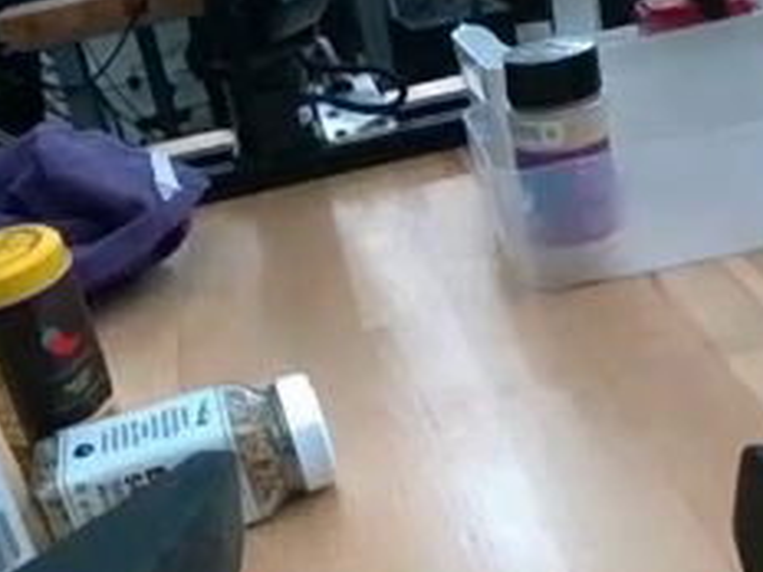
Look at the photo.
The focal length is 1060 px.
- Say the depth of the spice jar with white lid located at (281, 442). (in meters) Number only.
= 0.400
